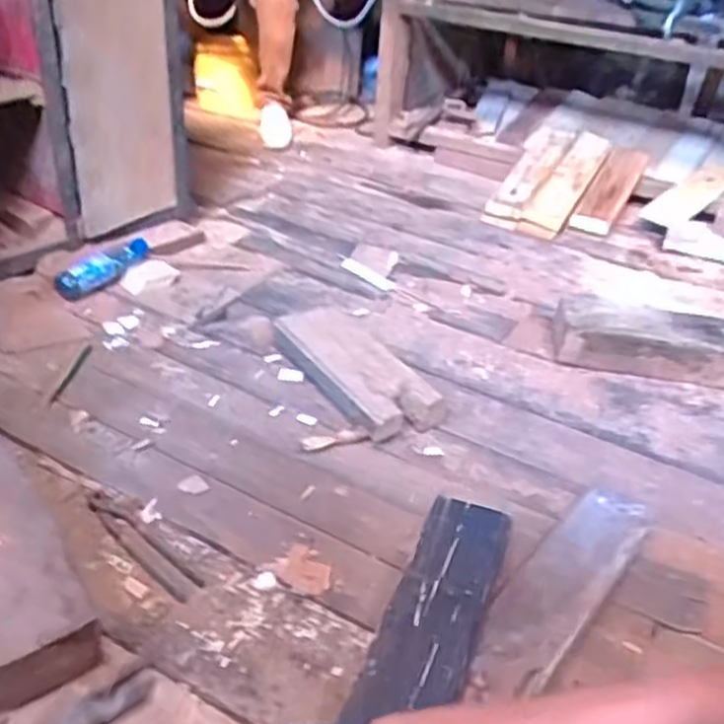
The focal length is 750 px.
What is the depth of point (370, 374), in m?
1.308
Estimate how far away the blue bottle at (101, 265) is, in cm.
152.7
